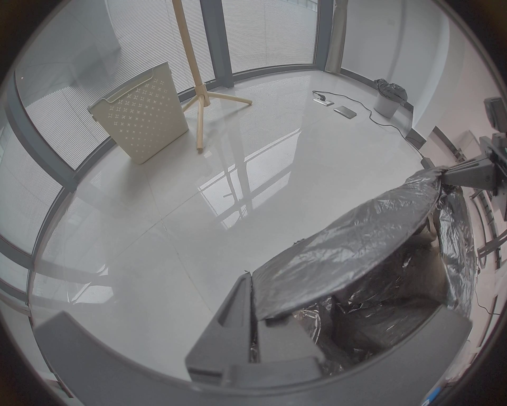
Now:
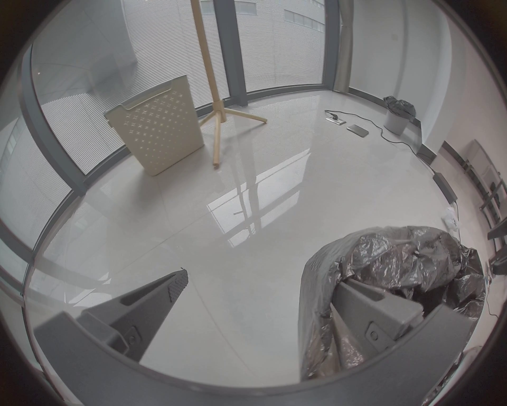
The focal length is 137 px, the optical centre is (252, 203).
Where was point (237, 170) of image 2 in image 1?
[220, 153]
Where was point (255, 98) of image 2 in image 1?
[242, 78]
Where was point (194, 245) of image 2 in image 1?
[181, 227]
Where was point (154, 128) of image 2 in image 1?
[137, 117]
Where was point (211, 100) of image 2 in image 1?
[193, 84]
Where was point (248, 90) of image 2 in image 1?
[234, 70]
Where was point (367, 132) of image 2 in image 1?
[354, 114]
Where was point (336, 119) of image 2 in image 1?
[323, 100]
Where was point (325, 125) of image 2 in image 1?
[313, 106]
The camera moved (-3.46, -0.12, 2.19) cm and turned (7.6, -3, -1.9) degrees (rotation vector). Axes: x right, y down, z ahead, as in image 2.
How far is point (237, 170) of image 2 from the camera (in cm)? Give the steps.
Match in image 1: (220, 153)
Lens distortion: small
Without the rotation = (220, 153) rotated by (-7.6, 3, 1.9) degrees = (230, 172)
Parallax in x = 230 - 237 = -7 px, too small to triangulate
Depth by eye: about 51.4 cm
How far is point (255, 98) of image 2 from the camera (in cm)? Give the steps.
Match in image 1: (242, 78)
Lens distortion: too large to triangulate
Depth by eye: about 106.9 cm
